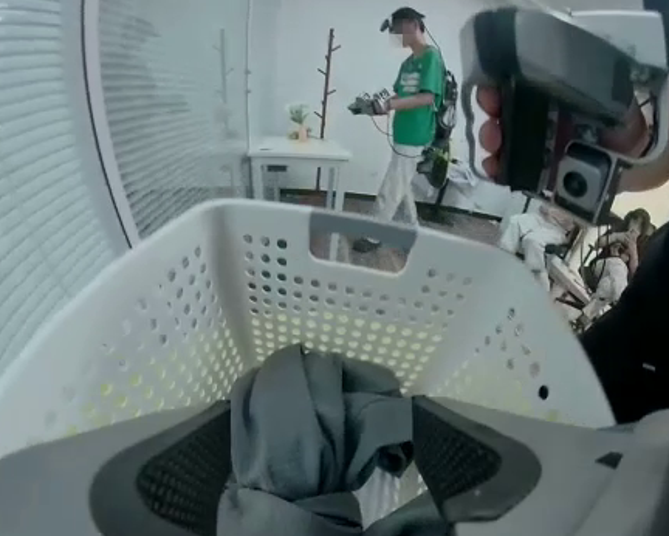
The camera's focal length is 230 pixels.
> Point (x=223, y=164) and point (x=144, y=98): distance? [centimeters] Number only.
55.0
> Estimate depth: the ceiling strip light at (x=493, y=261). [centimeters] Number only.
ceiling strip light not visible
> Checking: how far is the small white table at (x=308, y=151) from my camera right now? [centimeters] Number only.
129.9
